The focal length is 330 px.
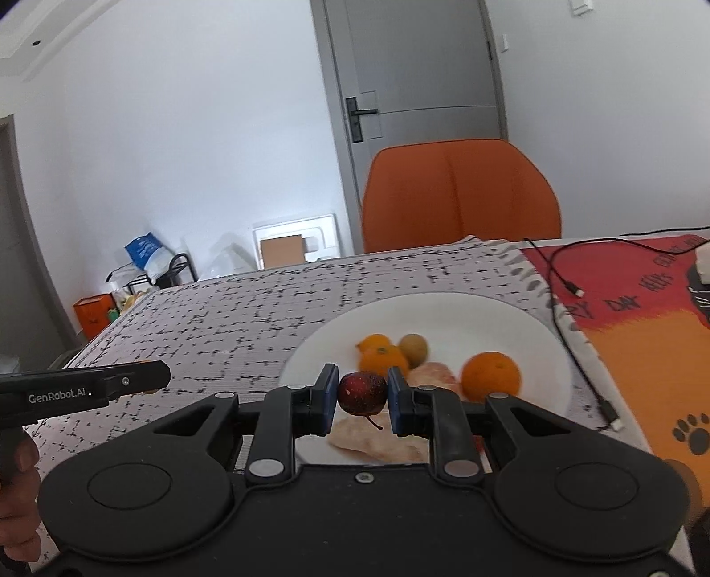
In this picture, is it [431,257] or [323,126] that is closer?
[431,257]

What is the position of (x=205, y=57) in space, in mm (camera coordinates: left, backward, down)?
(822, -1348, -1256)

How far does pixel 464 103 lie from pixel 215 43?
1.367m

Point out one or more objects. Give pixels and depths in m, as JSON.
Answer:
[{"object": "dark red fruit", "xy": [361, 392], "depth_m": 0.114}, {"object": "white plate", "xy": [540, 337], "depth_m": 0.222}]

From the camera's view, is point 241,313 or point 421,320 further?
point 241,313

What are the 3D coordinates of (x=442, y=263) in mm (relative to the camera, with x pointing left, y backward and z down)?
(-120, -443, -34)

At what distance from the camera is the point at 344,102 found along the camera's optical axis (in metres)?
1.462

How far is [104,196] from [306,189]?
4.695 ft

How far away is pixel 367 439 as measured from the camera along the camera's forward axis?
0.190m

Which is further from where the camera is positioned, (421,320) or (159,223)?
(159,223)

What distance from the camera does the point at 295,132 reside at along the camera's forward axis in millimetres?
1550

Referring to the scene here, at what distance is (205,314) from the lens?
437 millimetres

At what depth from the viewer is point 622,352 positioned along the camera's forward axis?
0.229 m

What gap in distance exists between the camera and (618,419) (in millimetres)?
162

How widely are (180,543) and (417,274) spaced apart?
406 millimetres

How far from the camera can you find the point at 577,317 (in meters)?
0.291

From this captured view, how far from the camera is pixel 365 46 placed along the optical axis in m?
1.322

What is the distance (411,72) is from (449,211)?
1087 mm
